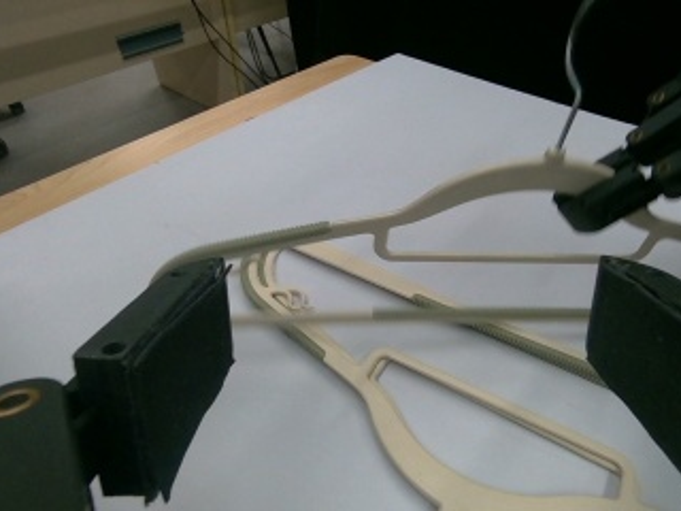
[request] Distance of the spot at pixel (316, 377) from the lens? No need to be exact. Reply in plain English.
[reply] The estimated depth of the spot at pixel (316, 377) from the camera is 29 cm.
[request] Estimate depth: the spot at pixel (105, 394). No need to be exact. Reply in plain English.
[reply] The spot at pixel (105, 394) sits 7 cm from the camera.
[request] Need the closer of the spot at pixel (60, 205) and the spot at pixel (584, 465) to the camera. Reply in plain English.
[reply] When the spot at pixel (60, 205) and the spot at pixel (584, 465) are compared by distance to the camera, the closer is the spot at pixel (584, 465).
